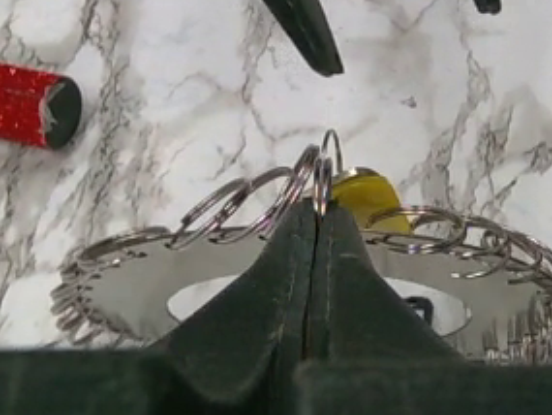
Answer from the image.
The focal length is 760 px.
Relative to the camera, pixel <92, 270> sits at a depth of 19.1 centimeters.
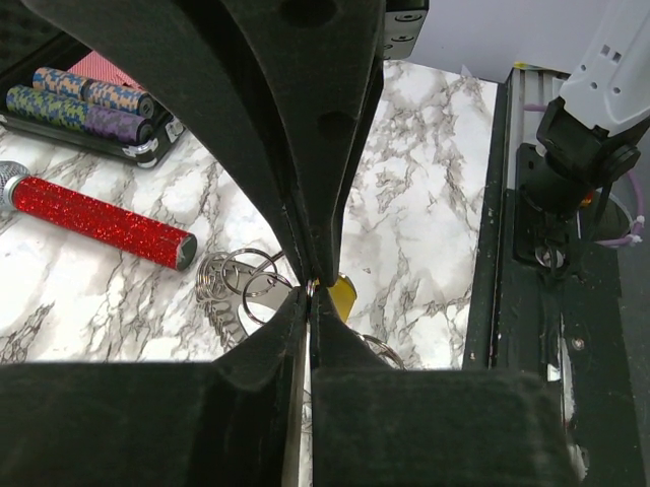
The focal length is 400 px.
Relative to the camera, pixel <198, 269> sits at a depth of 39.4 centimeters.
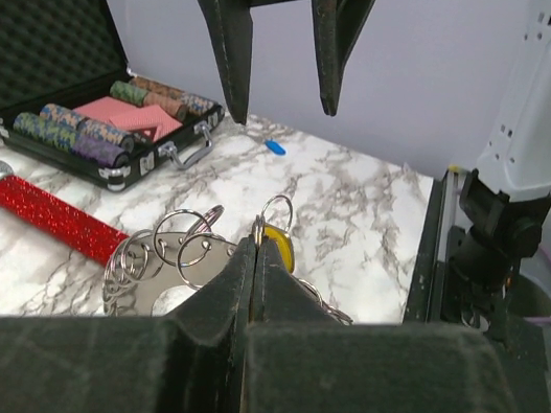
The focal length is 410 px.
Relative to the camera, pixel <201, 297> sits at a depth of 9.2 centimeters.
